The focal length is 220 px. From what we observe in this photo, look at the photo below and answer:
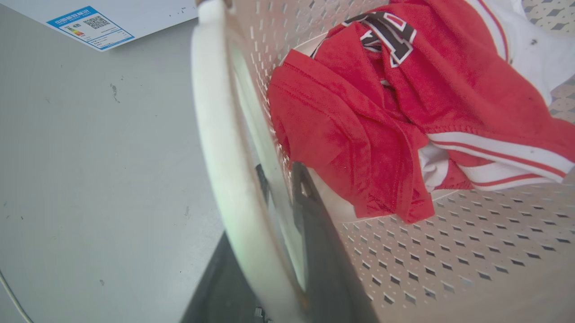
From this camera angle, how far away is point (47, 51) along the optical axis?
463 mm

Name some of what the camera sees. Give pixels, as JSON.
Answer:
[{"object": "white loop handle", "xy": [215, 157]}]
